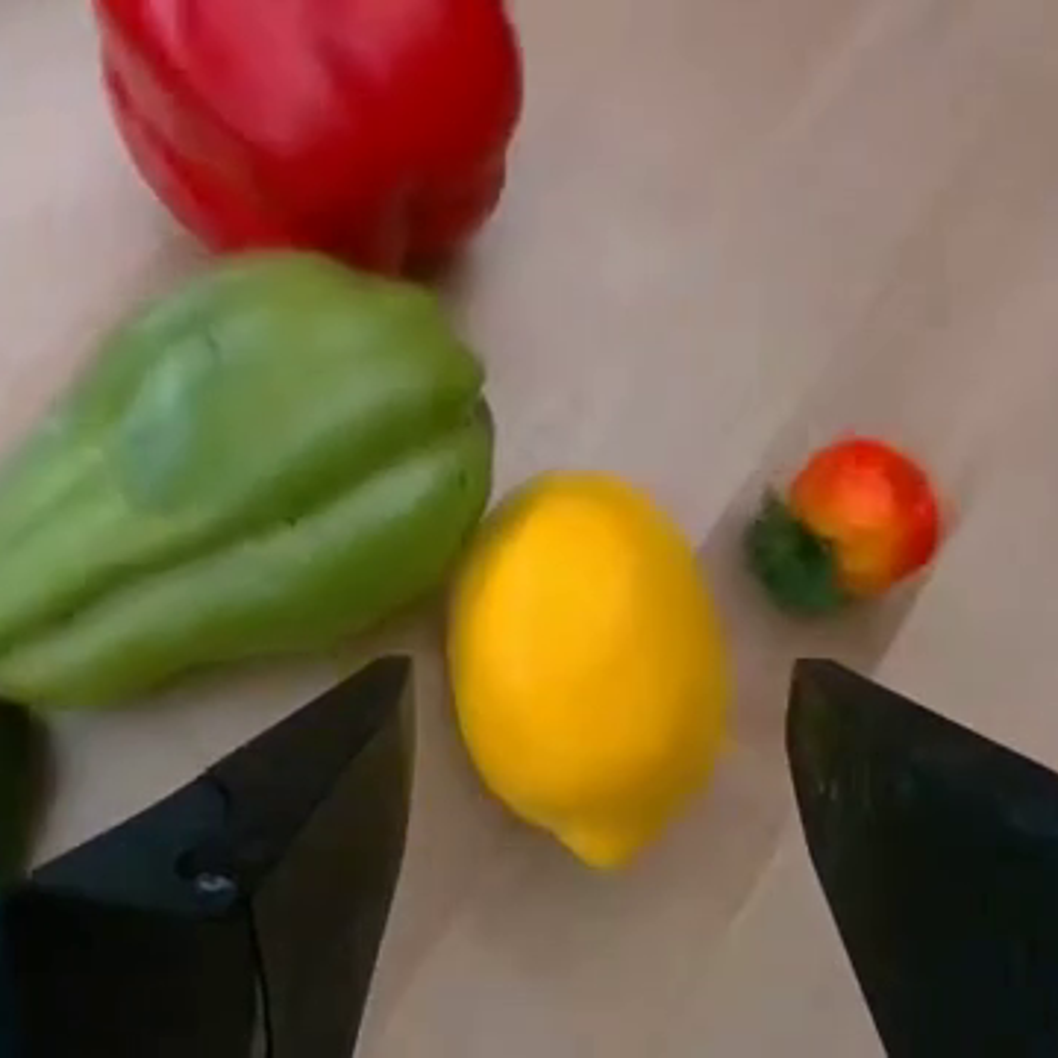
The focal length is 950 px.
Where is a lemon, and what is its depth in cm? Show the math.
Pixel: (586, 648)
Edge pixels: (473, 546), (706, 779)
Apparent span = √((706 − 473)² + (779 − 546)²) = 330 px
Real span ≈ 5.8 cm
Depth = focal length × real span ÷ apparent span = 950 × 5.8 ÷ 330 = 16.7 cm
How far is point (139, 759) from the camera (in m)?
0.186
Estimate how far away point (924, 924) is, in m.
0.066
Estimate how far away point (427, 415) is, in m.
0.161
